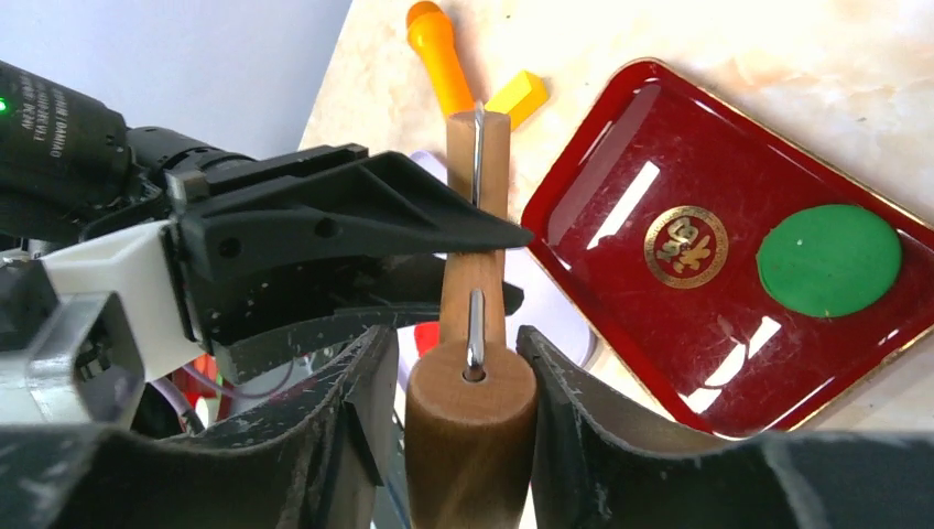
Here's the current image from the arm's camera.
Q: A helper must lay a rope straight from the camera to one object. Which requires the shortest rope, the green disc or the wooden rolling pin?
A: the wooden rolling pin
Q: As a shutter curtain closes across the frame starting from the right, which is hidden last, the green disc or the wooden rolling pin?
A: the wooden rolling pin
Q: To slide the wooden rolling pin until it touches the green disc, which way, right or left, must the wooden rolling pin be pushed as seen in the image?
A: right
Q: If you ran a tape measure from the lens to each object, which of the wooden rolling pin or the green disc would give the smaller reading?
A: the wooden rolling pin
